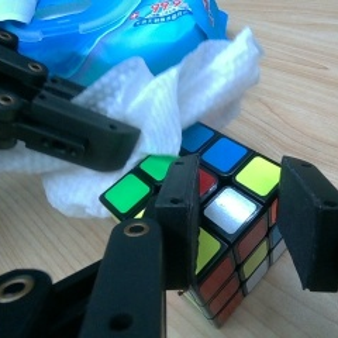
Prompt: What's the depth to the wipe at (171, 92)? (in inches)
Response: 4.7 in

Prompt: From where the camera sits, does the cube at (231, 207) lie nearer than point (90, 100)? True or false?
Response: true

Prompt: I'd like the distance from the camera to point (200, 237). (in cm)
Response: 8.6 cm

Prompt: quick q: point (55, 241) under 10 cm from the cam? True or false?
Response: false

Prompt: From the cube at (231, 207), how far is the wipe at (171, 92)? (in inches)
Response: 2.1 in

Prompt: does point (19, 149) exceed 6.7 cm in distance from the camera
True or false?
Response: true

